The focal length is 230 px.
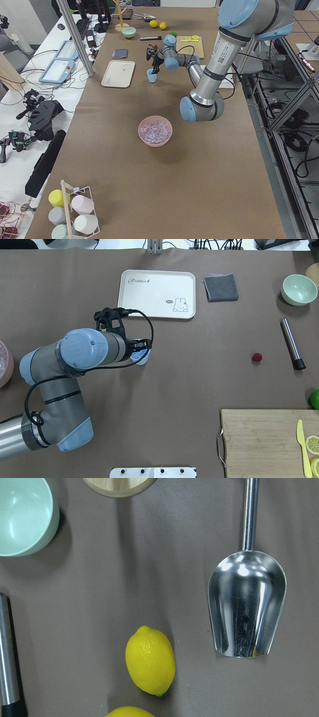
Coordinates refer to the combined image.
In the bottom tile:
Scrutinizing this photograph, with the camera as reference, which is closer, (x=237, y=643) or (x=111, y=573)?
(x=237, y=643)

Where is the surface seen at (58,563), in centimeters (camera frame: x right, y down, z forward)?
(-16.6, -5.4, 37.5)

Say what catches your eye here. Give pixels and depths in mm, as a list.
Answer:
- lemon (150,659): 286 mm
- metal scoop (248,607): 306 mm

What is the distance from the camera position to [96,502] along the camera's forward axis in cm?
37.3

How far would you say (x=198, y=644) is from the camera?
1.123 feet

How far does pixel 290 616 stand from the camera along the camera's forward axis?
0.328m

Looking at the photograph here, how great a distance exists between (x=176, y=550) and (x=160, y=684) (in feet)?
0.638

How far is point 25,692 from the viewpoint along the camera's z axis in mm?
369

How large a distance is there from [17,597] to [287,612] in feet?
1.381

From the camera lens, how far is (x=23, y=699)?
1.209 feet

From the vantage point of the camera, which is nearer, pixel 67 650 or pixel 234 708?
pixel 234 708

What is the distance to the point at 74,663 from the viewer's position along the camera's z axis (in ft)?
1.192

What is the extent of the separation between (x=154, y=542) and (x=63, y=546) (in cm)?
14.9

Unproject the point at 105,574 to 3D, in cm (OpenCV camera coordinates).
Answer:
(-8.6, -3.6, 36.5)

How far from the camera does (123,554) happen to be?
0.363m

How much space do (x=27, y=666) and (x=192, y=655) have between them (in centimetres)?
26.6

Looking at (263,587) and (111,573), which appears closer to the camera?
(263,587)

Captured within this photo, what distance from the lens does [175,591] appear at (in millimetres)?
350
